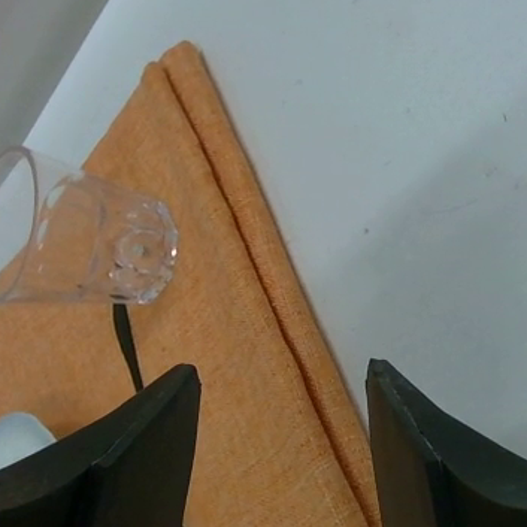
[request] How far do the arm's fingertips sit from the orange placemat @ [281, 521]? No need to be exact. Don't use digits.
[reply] Thirteen centimetres
